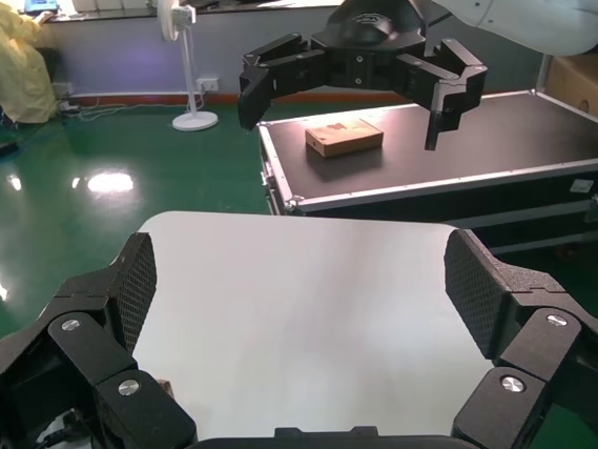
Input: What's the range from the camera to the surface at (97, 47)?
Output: 335 cm
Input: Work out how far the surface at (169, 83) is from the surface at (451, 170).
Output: 262 cm
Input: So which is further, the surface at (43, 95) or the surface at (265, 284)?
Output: the surface at (43, 95)
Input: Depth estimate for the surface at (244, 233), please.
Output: 79 cm
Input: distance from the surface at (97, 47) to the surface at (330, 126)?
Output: 248 cm
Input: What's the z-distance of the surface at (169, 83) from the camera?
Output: 349 cm
